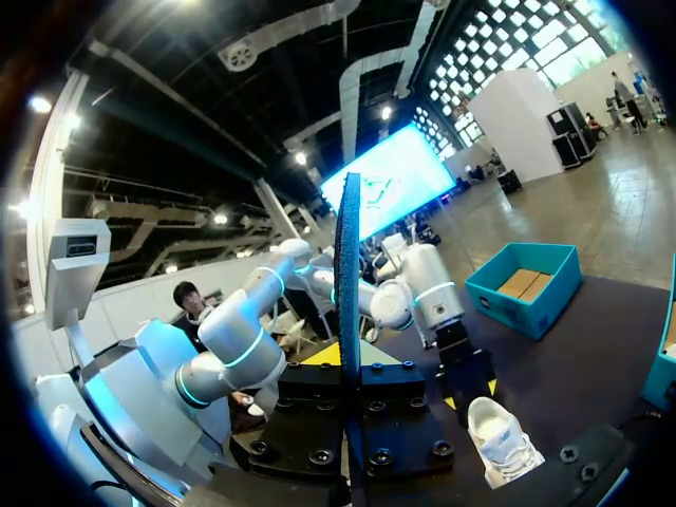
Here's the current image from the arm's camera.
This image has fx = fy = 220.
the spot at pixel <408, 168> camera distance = 1.7 m.
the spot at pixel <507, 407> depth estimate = 0.3 m.
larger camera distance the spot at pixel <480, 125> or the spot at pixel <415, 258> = The spot at pixel <480, 125>.
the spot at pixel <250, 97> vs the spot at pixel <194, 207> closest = The spot at pixel <250, 97>.
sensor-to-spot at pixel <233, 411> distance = 2.1 m.
